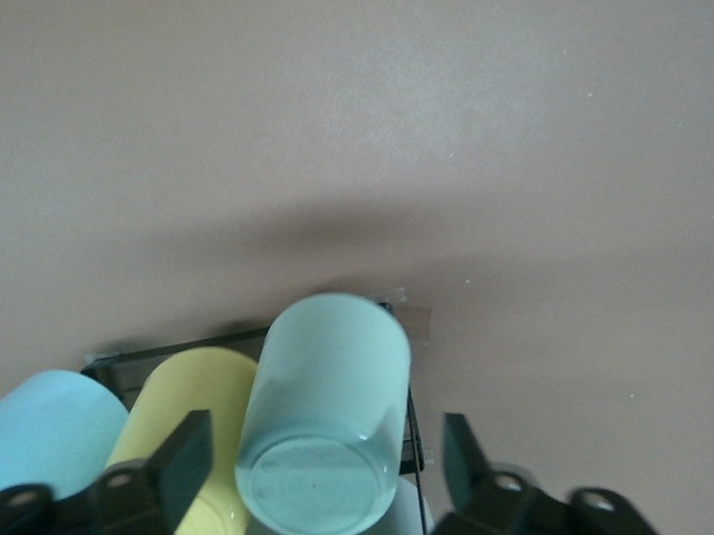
<question>fingertips—the light blue cup near (324, 428) distance? A rough figure will do.</question>
<answer>Approximately 19 millimeters.</answer>
<question>fingertips—the yellow cup near (206, 378) distance? A rough figure will do.</question>
<answer>Approximately 66 millimeters.</answer>
